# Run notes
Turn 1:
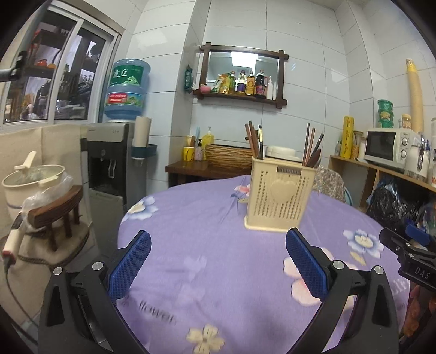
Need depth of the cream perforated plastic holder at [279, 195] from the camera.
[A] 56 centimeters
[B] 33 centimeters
B

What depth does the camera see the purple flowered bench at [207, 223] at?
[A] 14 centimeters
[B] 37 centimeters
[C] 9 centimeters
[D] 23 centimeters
B

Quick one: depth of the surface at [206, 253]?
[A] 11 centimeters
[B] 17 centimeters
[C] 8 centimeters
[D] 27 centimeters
D

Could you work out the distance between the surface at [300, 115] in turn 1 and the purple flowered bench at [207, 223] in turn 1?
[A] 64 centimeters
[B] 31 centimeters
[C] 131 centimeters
C

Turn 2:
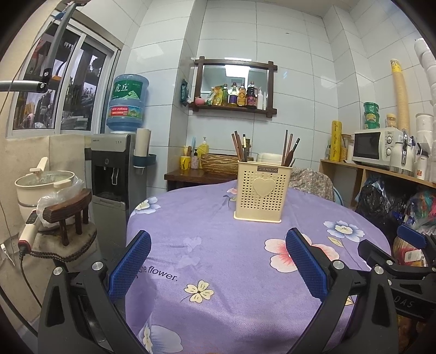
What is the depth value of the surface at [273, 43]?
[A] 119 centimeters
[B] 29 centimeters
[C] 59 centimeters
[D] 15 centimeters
A

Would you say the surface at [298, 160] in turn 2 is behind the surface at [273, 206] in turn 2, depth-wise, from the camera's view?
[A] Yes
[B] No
A

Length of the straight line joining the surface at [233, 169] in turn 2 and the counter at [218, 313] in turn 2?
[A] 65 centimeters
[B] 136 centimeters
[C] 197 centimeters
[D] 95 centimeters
D

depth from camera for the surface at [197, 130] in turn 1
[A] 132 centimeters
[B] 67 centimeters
A

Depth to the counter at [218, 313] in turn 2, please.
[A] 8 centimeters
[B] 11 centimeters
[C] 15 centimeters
C

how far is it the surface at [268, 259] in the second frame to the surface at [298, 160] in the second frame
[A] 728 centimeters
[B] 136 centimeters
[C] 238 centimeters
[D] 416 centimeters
B

